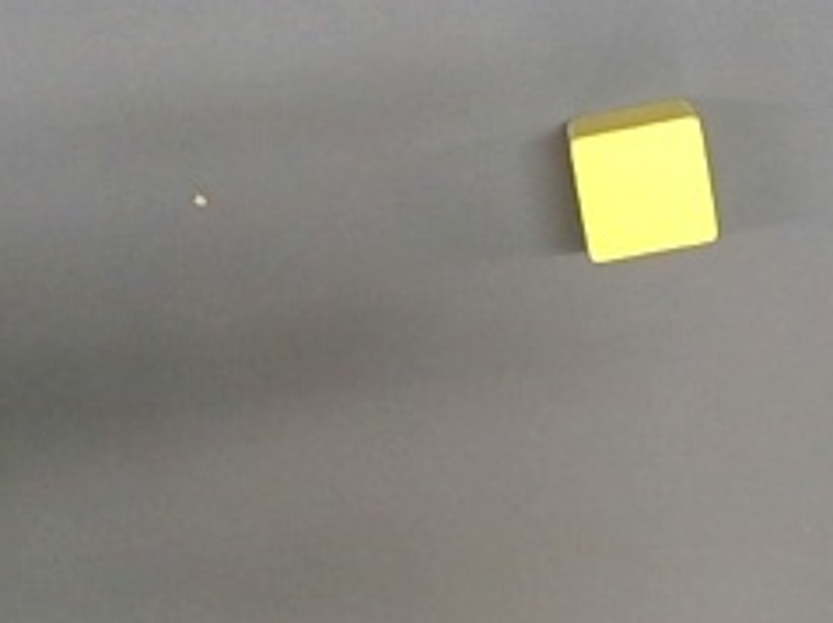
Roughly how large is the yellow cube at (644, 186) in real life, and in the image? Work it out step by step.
Physical size ≈ 5.6 cm
Endpoints: (631, 110), (655, 248)
Size in pixels = √((655 − 631)² + (248 − 110)²) = 140 px
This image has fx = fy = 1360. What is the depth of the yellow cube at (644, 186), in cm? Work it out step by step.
Distance from the camera = focal length × physical size / size in pixels = 1360 × 5.6 / 140 = 54.4 cm
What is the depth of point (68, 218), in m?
0.579
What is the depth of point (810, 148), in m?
0.561
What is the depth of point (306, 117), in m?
0.565
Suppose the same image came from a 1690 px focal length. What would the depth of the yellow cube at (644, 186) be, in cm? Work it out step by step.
Distance from the camera = focal length × physical size / size in pixels = 1690 × 5.6 / 140 = 67.6 cm
